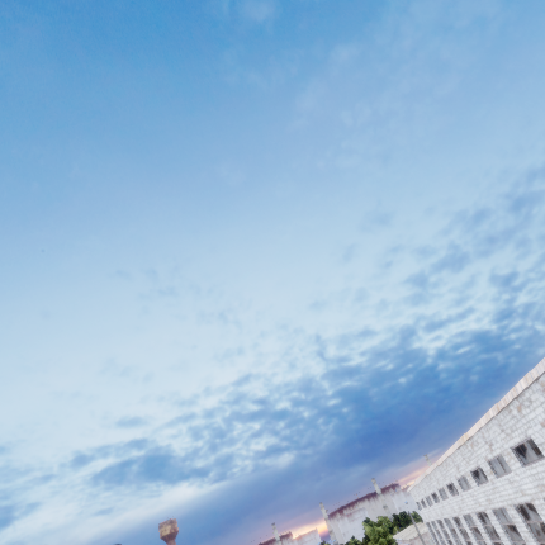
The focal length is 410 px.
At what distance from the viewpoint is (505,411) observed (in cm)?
1859

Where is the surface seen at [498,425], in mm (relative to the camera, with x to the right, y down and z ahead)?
(11876, 8037, 19782)

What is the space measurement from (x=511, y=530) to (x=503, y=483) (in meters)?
6.39

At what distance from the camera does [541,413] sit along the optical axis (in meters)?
15.6

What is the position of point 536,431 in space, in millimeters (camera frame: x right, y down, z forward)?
(11611, 7009, 16430)

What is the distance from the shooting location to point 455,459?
94.2 ft

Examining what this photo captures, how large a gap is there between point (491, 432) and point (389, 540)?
5786cm

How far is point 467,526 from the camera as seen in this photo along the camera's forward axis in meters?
32.3

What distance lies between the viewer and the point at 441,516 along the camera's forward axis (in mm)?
40159

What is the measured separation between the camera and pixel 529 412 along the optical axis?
16.5 metres

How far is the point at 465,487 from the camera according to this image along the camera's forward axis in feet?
99.6

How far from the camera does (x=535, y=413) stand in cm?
1605

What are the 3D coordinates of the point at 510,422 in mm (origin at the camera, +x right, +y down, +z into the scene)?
(11677, 7401, 18489)

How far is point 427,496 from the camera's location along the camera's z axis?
43.6 meters
